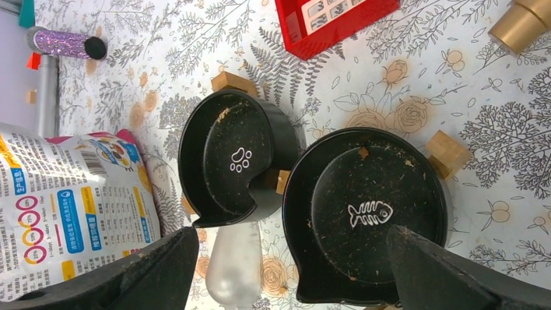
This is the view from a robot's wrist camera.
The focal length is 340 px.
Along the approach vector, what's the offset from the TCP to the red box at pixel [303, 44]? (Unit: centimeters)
approximately 21.3 cm

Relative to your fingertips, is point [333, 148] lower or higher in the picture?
higher

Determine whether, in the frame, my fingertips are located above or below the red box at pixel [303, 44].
below

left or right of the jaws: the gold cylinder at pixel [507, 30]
right

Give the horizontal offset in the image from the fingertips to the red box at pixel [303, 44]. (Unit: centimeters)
right: 0.9 cm

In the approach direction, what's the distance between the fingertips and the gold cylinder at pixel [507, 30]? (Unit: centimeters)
approximately 13.3 cm

